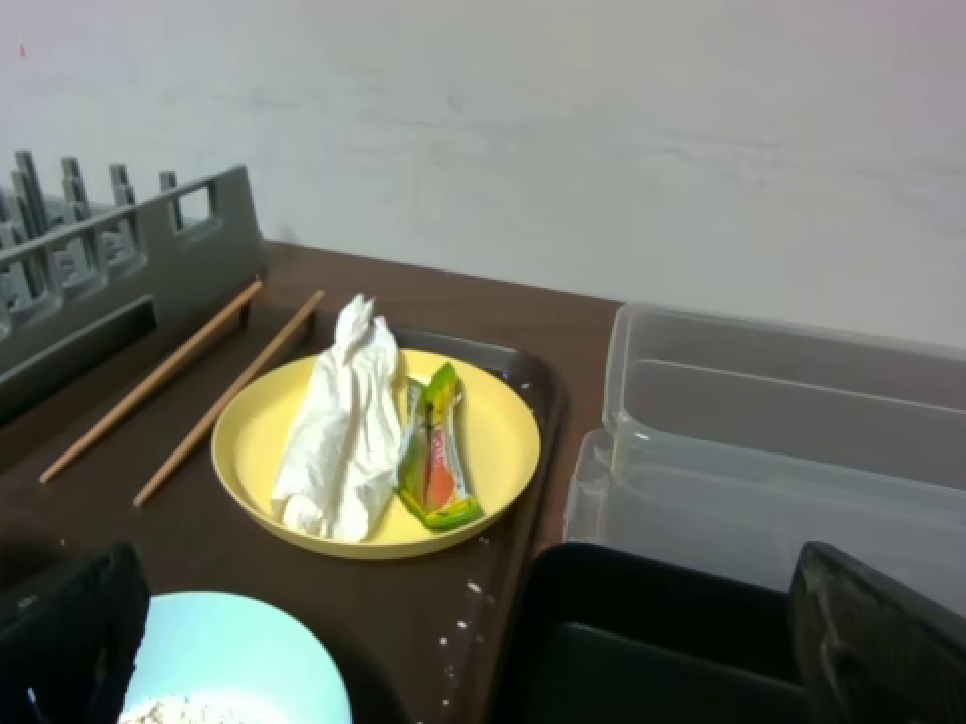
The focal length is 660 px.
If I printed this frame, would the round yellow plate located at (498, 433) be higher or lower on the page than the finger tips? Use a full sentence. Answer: In the frame, the round yellow plate located at (498, 433) appears higher than the finger tips.
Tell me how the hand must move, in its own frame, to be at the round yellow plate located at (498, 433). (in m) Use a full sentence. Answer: Move 0.022 meters to the right, 0.132 meters down and 0.268 meters forward.
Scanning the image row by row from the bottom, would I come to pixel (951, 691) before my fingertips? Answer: Yes.
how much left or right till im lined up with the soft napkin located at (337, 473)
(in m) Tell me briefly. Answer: Close to 0.065 meters to the left.
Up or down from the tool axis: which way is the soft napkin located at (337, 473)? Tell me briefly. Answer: You'd move down.
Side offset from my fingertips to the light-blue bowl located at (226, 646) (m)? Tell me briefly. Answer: I'd say 0.086 meters to the left.
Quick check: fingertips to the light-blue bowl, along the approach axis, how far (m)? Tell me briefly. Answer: Approx. 0.101 meters.
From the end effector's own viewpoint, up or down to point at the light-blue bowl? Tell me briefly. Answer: Direction: down.
